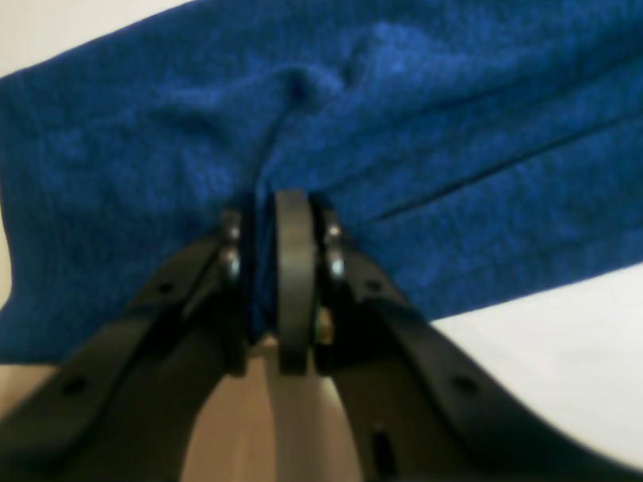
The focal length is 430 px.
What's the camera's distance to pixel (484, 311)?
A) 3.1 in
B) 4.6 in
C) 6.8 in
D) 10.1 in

B

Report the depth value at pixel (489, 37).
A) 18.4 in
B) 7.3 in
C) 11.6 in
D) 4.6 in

D

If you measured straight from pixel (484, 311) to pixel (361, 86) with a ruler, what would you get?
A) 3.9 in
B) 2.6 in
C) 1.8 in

B

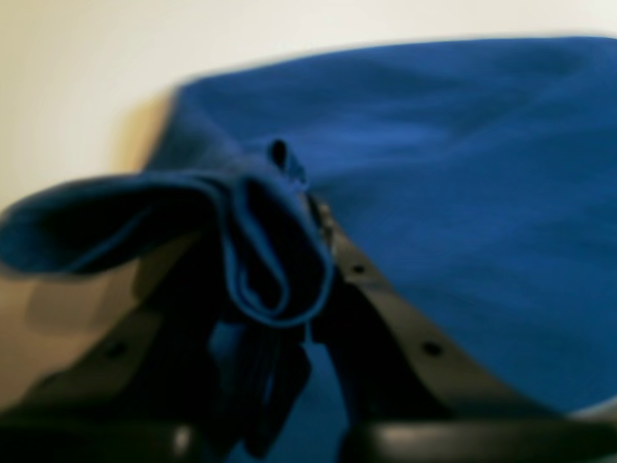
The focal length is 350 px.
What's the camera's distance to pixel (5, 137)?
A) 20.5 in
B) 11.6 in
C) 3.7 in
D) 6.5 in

D

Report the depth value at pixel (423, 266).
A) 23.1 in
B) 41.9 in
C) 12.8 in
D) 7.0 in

D

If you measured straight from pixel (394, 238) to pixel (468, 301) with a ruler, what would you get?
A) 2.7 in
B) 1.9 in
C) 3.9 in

B

